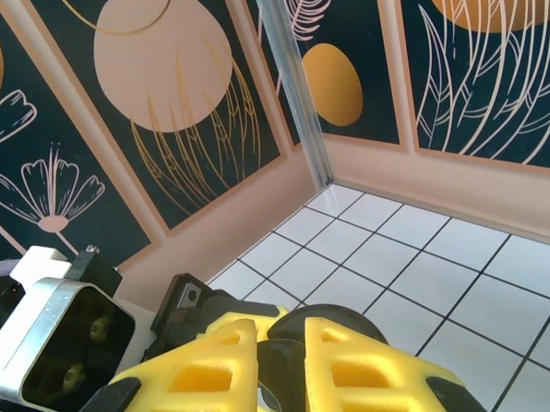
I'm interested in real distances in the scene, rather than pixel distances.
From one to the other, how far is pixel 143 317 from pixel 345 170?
759 millimetres

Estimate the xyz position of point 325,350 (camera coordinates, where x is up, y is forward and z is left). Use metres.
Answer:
(-0.029, 0.073, -0.010)

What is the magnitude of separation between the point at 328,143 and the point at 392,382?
0.84m

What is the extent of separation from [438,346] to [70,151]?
24.76 inches

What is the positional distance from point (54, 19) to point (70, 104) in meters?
0.12

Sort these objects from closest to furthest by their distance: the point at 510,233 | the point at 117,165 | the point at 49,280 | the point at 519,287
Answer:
the point at 49,280 → the point at 519,287 → the point at 510,233 → the point at 117,165

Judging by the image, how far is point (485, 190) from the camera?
621mm

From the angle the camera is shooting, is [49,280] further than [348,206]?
No

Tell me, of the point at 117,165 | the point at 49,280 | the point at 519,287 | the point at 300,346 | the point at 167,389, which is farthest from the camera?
the point at 117,165

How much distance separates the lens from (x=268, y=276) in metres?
0.70

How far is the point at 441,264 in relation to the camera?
58.7cm

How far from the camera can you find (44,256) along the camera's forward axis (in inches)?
6.26

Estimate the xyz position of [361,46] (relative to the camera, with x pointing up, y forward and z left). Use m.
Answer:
(0.286, 0.650, -0.155)

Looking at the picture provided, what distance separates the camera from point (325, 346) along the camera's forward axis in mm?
75

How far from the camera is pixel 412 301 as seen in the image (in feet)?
1.80

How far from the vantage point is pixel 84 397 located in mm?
135

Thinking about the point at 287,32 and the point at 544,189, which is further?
the point at 287,32

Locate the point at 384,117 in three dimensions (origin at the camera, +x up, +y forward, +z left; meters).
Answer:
(0.171, 0.701, -0.211)

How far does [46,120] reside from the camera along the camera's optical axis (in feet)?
1.85

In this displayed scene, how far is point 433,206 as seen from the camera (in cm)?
70.4

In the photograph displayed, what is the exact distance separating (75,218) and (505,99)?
0.70 meters

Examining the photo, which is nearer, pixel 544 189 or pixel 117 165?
pixel 544 189

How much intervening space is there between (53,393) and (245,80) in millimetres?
711
